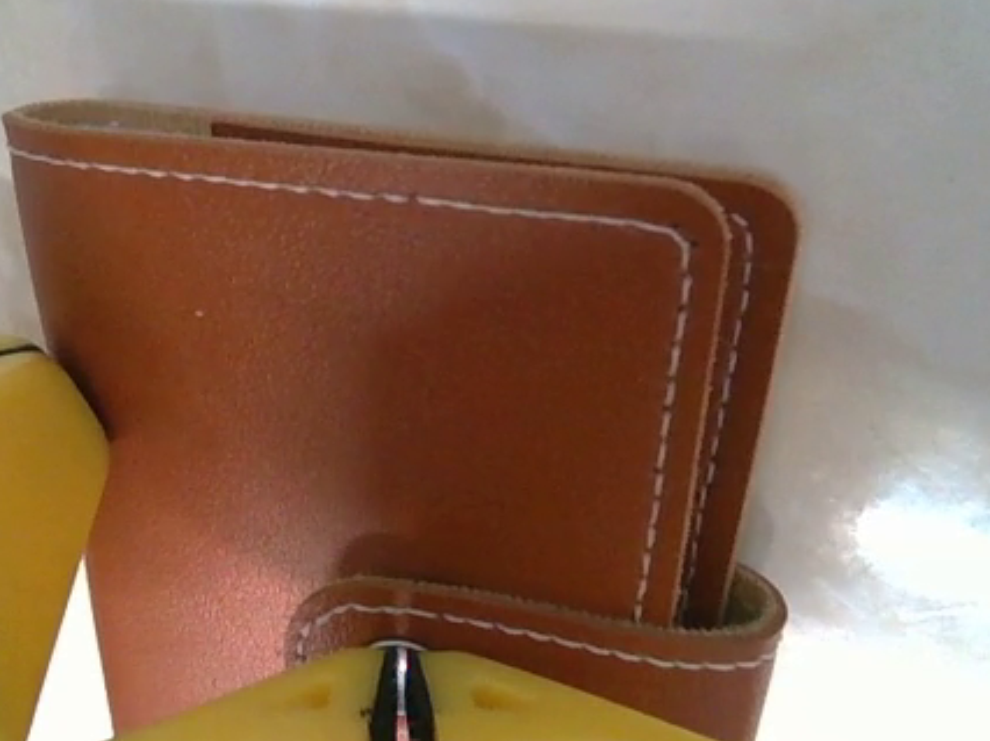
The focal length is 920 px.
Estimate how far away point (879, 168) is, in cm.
7.5
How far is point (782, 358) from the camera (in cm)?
8.5
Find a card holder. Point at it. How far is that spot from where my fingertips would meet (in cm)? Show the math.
Where the fingertips would meet: at (408, 689), depth ≈ 9.3 cm
Card holder: at (426, 391), depth ≈ 8.3 cm
Forward = object depth − fingertip depth = 8.3 − 9.3 = -1.0 cm
Right of the fingertips ≈ 0.2 cm
Down from the fingertips ≈ -3.1 cm
Straight-line distance = √(forward² + right² + down²) = √((-1.0)² + 0.2² + (-3.1)²) = 3.3 cm
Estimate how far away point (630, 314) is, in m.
0.072
